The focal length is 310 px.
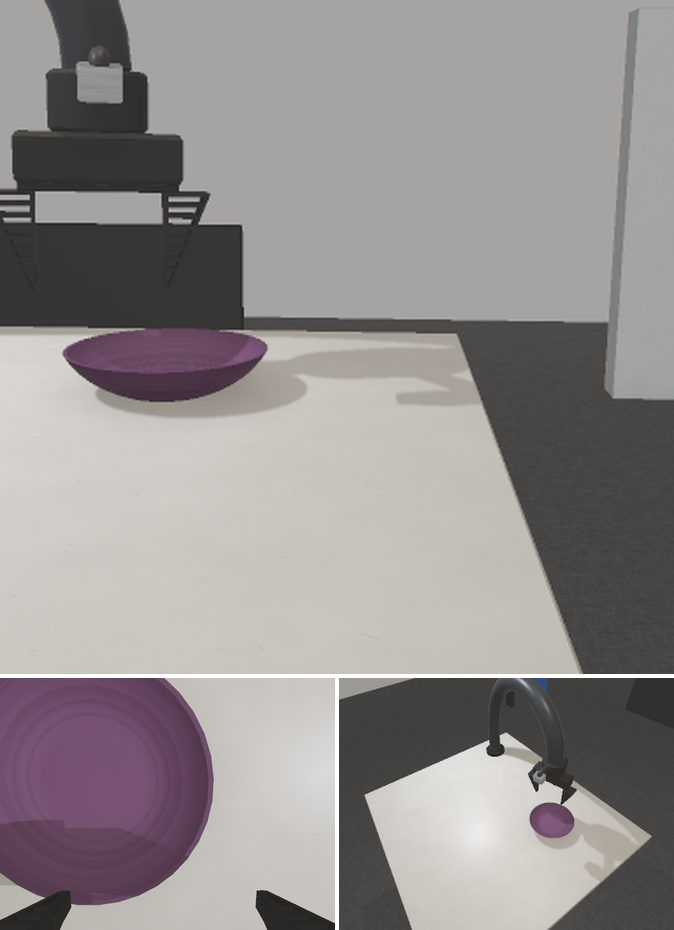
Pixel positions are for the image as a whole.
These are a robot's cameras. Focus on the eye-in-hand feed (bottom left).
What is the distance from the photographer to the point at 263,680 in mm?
200

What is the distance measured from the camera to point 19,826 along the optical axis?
20.0 centimetres

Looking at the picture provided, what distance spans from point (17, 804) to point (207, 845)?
0.13 meters

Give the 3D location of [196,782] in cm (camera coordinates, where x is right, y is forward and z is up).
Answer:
(1.8, 18.8, 1.3)

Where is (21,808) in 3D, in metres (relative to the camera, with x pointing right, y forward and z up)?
(-0.097, 0.202, -0.003)

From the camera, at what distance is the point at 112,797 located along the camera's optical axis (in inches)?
8.18

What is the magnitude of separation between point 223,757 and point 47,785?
120mm

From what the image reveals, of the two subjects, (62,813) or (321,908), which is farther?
(321,908)

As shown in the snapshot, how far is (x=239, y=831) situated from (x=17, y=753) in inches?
6.24

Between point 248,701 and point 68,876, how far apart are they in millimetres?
165

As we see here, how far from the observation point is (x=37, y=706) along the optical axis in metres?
0.19

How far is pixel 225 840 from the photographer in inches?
8.70

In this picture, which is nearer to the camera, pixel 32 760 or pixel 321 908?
pixel 32 760

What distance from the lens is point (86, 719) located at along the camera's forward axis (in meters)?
0.20

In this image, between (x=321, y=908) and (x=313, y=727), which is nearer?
(x=313, y=727)

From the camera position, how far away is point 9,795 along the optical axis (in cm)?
19.8

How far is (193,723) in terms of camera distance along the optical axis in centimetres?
17.3
